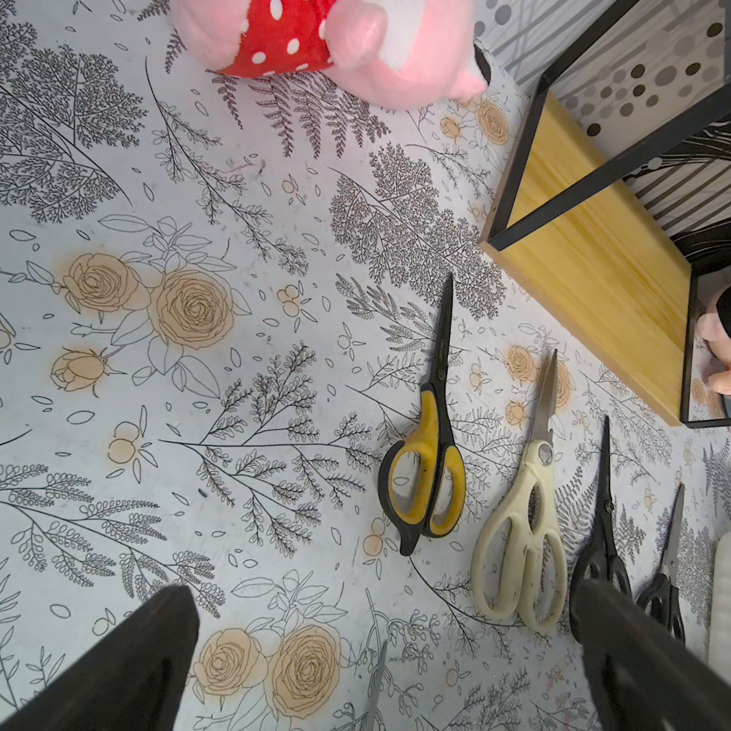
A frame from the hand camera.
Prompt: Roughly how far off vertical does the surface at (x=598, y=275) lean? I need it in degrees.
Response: 89

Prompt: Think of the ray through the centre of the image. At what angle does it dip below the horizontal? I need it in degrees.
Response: 59

